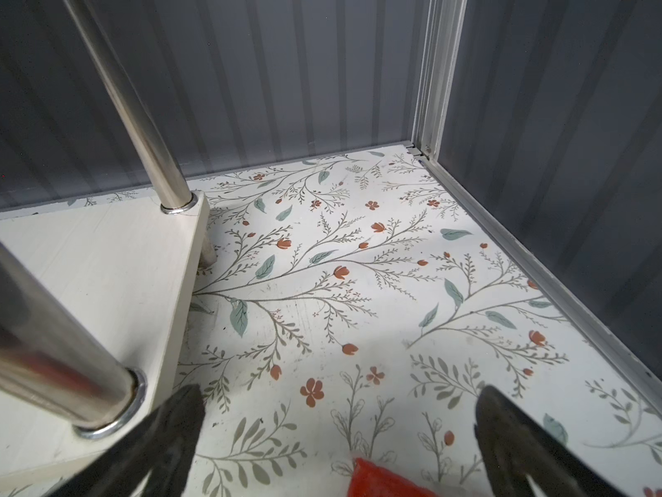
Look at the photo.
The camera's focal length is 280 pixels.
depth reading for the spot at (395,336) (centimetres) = 22.0
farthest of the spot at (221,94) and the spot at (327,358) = spot at (221,94)
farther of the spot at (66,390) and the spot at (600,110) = spot at (600,110)
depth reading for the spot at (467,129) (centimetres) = 39.4
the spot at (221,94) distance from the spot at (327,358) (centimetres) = 36.3
